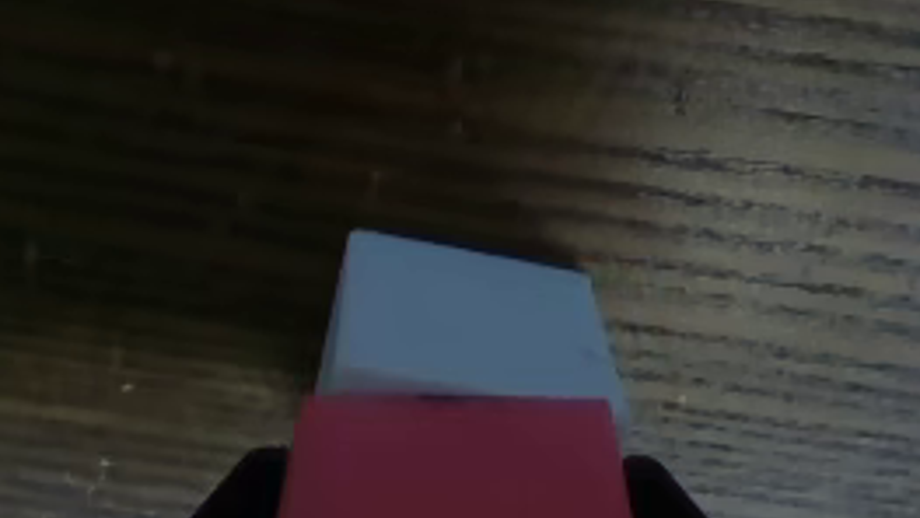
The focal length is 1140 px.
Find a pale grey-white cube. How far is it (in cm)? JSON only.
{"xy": [456, 323], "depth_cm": 10.5}
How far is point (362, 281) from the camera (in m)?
0.110
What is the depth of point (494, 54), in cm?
11.2
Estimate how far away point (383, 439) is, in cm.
8.7
